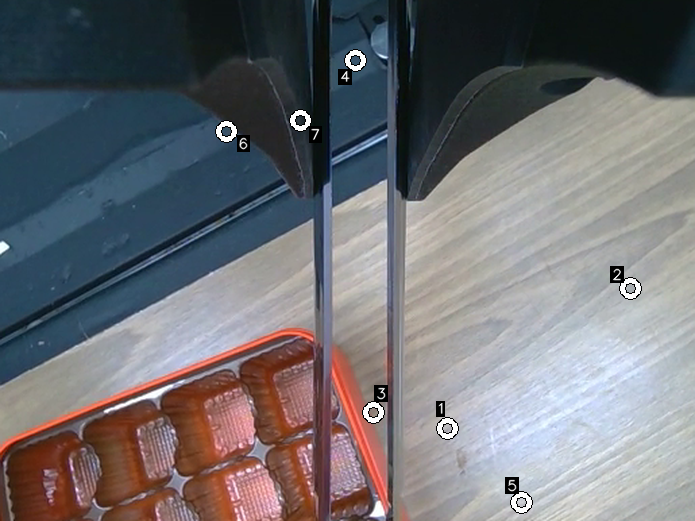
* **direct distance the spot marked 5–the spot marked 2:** 0.131 meters
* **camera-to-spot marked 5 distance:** 0.275 meters
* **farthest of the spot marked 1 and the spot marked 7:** The spot marked 1
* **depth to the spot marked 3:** 0.295 meters
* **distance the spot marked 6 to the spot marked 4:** 0.100 meters
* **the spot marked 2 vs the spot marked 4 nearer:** The spot marked 2
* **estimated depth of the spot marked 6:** 0.353 meters
